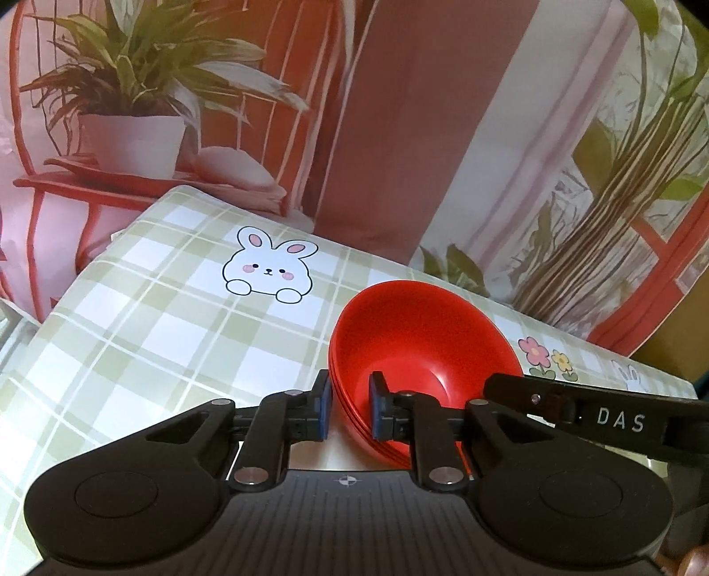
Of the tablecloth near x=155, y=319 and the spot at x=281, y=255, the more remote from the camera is the spot at x=281, y=255.
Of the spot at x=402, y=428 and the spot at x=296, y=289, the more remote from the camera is the spot at x=296, y=289.
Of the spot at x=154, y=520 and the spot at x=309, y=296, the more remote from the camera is the spot at x=309, y=296.
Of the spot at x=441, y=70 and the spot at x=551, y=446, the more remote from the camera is the spot at x=441, y=70.
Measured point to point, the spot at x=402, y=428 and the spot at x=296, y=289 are 16 cm apart.
